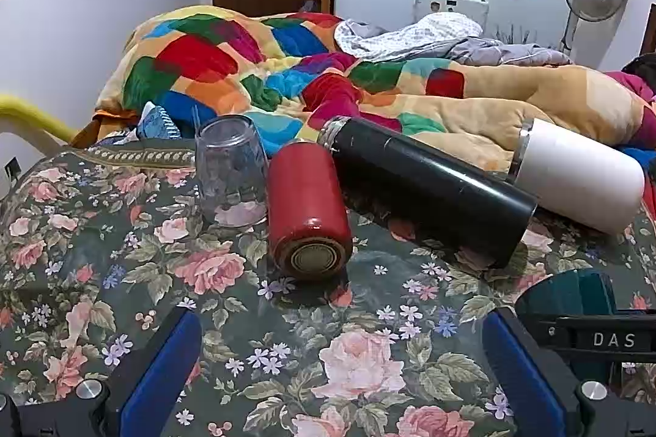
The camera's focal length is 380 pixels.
toward the white flask at (574, 173), the camera-relative depth direction for the teal cup: farther
As the camera sees it, getting the white flask at (574, 173) to the red flask at (308, 216) takes a move of 24 centimeters to the left, 4 centimeters down and 4 centimeters back.
In this photo, the way the teal cup must go, left or right, to reach the black flask at (427, 189) is left.
Which way the white flask at (574, 173) moves to reach the floral cloth at (354, 403), left or right in the image: left.
the depth move for the black flask at (427, 189) to reach the teal cup, relative to the camera, is closer
The teal cup is the target; the vertical direction the black flask at (427, 189) needs to travel in the image is down.
